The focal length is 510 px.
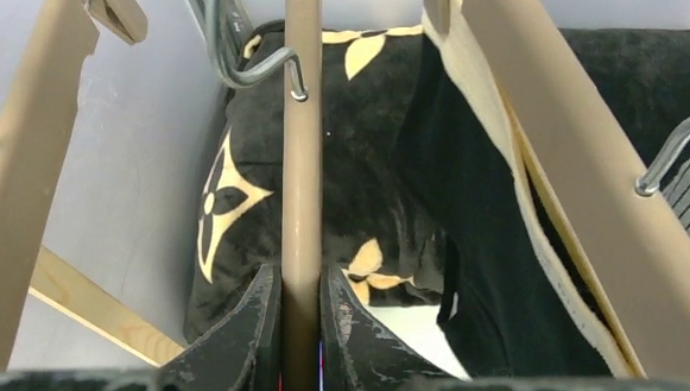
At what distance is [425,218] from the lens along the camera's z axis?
49.2cm

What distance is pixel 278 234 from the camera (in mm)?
527

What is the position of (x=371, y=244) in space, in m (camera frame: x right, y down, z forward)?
(0.025, 0.049, 0.514)

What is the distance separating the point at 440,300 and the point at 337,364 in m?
0.54

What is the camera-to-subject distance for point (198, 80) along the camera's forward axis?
1.994 feet

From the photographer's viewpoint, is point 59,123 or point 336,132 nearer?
point 59,123

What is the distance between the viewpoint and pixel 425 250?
0.51m

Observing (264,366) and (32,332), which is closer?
(264,366)

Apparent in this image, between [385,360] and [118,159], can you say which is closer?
[385,360]

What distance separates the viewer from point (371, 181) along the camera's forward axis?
1.602 ft

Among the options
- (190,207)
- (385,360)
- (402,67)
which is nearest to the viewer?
(385,360)

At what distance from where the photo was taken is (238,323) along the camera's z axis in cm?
9.7

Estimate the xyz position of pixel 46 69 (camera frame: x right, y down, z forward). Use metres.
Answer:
(-0.098, -0.042, 0.163)

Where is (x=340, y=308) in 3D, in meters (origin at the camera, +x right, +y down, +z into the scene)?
(-0.001, 0.023, 0.106)

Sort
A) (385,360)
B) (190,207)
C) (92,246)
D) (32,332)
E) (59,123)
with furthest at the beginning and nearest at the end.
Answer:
(190,207) → (92,246) → (32,332) → (59,123) → (385,360)

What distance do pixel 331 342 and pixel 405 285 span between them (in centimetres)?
50.5

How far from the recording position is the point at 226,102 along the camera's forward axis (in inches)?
25.16

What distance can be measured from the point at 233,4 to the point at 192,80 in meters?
0.11

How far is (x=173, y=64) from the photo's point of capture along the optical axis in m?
0.56

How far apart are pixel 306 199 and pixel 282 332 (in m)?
0.04

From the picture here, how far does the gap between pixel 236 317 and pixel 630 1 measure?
0.59 m

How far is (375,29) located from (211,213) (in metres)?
0.30

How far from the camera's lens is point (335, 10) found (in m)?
0.62
